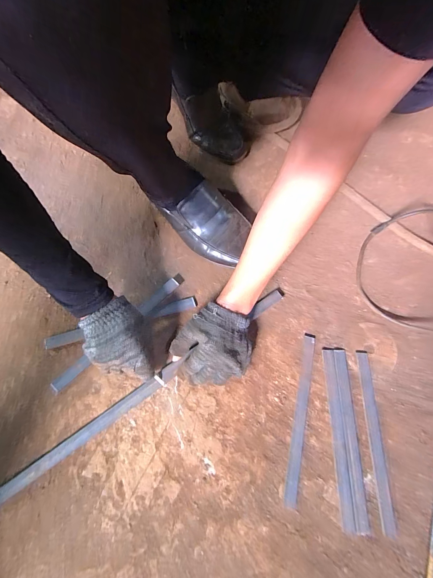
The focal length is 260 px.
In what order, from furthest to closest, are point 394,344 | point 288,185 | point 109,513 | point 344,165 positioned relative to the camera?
point 394,344
point 109,513
point 288,185
point 344,165

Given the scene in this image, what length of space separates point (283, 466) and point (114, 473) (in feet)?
0.809

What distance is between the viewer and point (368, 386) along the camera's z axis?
42.9 cm

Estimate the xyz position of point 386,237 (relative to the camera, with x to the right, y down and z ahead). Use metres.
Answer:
(0.332, -0.100, 0.517)

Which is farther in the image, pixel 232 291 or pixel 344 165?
pixel 232 291

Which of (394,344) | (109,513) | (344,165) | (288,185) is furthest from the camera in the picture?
(394,344)

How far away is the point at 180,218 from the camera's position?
448 mm

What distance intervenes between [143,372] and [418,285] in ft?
1.685

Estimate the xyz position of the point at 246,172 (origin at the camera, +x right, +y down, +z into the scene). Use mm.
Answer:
(63, -244, 556)

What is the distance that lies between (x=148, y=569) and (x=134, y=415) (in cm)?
18.7

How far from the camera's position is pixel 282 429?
16.09 inches

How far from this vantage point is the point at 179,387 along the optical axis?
0.419m

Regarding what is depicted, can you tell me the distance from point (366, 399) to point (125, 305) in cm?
40.2

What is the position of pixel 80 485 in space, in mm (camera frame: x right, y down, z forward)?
(-192, 277, 375)

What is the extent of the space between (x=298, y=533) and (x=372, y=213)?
556 mm

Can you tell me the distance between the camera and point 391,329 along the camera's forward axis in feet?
1.505

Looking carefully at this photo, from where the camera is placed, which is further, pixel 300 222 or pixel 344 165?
pixel 300 222

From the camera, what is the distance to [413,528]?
380mm

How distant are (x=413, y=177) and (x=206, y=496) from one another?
712 millimetres

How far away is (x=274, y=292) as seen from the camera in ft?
1.543

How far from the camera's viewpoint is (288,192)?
305 millimetres

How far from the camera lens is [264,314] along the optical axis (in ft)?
1.535
